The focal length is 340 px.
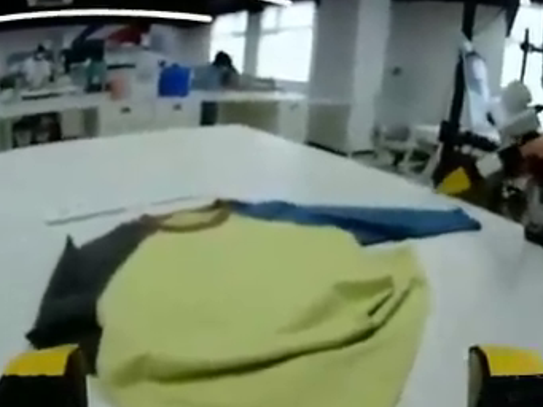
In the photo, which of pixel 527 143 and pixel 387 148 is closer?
pixel 527 143

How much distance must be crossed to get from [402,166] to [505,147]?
2596 millimetres

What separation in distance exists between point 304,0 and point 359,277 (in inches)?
209.20

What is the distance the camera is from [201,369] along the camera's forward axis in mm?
228

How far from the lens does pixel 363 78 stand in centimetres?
383.5

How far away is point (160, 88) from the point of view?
7.902 ft

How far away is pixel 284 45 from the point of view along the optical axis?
4979 mm

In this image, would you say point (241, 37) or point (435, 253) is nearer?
point (435, 253)

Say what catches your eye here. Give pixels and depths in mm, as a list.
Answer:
- pale strip (110, 210): 472 mm
- T-shirt (261, 336): 265 mm

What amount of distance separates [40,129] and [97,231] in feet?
14.83

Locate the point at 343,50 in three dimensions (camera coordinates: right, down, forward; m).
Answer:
(0.873, -1.890, 3.791)

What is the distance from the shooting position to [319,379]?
0.23 meters

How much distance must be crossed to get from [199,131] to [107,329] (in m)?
0.92

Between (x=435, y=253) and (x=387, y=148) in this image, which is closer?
(x=435, y=253)

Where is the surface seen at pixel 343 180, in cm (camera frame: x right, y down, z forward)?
(15.0, -4.9, 69.9)

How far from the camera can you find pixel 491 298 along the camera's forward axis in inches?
12.99

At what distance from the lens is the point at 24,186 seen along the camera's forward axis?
0.53 meters

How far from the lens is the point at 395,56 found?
167.58 inches
